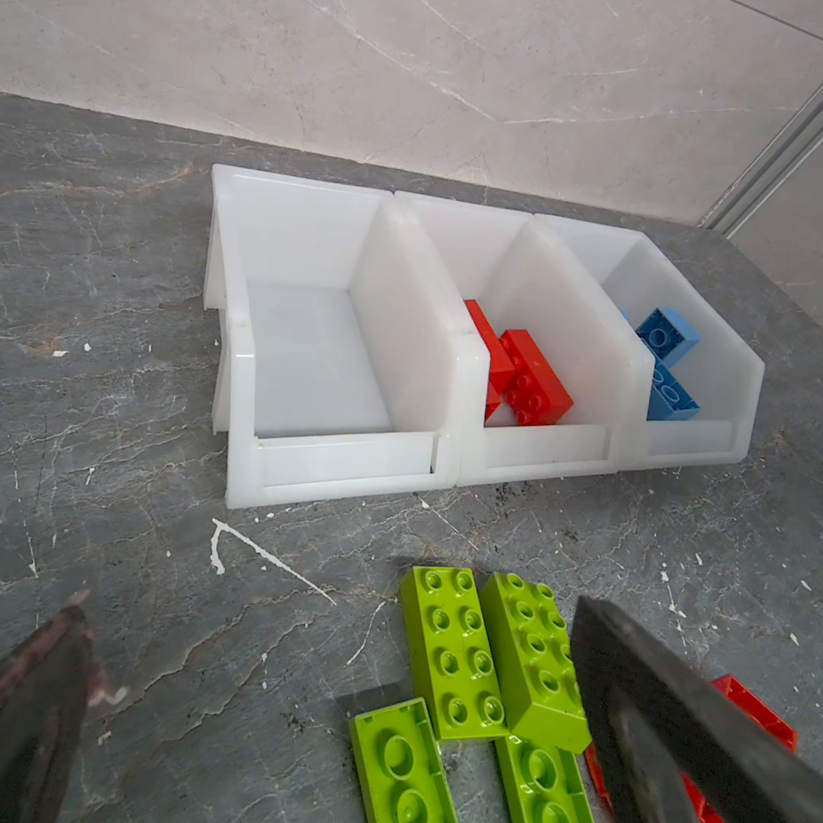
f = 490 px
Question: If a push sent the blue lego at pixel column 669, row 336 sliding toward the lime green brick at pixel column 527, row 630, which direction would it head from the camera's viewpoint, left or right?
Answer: Left

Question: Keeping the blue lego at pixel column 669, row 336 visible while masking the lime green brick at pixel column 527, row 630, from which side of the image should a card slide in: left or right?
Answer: Left

